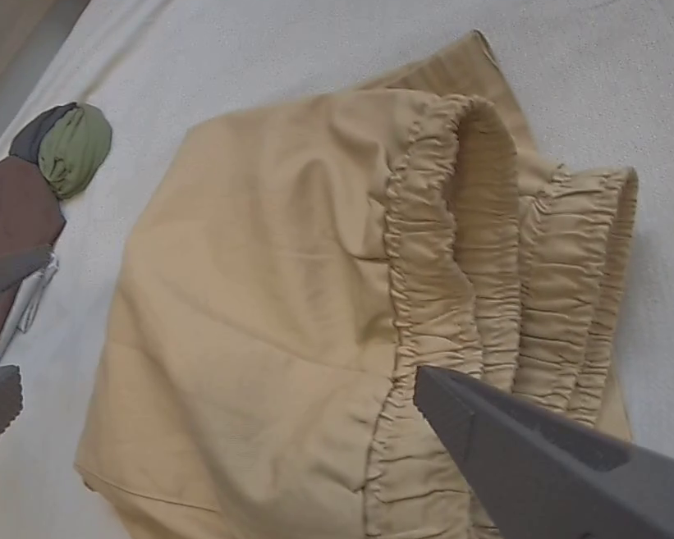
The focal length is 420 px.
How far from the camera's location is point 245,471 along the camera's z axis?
0.149 metres

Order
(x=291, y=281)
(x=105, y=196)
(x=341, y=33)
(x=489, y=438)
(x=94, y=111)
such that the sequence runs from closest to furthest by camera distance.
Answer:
1. (x=489, y=438)
2. (x=291, y=281)
3. (x=341, y=33)
4. (x=105, y=196)
5. (x=94, y=111)

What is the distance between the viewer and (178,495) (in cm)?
16.4

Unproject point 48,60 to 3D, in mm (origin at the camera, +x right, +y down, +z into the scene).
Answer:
(-758, -539, 859)

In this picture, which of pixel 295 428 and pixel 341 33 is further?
pixel 341 33

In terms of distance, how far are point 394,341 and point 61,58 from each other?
990 mm

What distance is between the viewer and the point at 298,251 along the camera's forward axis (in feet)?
0.616

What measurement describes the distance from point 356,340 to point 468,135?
0.083m

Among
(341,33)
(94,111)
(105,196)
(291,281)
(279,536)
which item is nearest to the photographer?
(279,536)

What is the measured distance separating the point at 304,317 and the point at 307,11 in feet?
0.888

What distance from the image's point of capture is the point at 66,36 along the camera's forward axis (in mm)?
901

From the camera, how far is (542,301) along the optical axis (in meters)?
0.156

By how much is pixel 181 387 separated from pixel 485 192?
137 mm

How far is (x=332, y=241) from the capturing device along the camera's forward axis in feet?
0.598

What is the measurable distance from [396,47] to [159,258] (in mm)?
192

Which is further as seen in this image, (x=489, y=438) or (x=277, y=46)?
(x=277, y=46)

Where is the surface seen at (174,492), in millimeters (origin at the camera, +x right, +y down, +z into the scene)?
(-61, 96, 165)

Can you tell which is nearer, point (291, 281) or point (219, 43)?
point (291, 281)

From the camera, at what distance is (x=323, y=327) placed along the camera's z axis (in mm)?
171

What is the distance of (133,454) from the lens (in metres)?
0.176

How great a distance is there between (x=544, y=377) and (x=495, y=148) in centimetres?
8.1

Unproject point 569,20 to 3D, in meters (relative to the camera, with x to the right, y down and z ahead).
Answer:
(0.128, -0.118, 0.192)

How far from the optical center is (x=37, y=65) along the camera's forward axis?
0.835 meters
